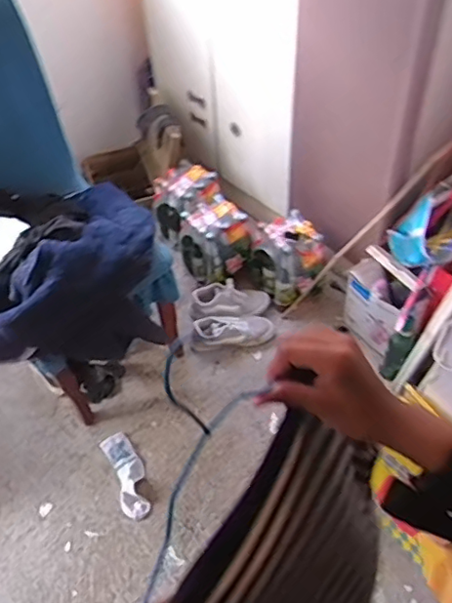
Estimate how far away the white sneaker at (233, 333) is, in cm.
184.9
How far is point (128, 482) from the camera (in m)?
1.543
